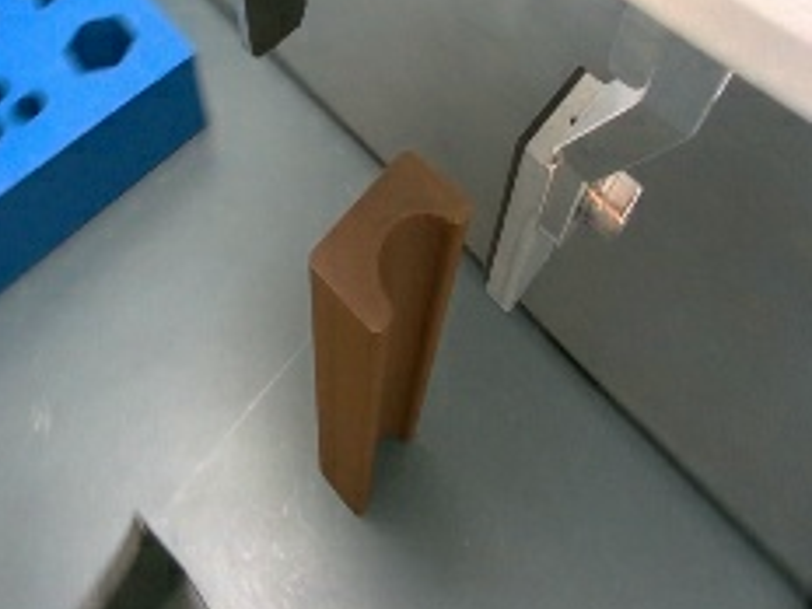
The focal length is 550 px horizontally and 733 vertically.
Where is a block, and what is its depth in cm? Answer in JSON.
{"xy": [362, 257], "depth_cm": 16.4}
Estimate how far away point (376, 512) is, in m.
0.278
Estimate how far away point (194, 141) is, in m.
0.383
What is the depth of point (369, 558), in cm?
26.8
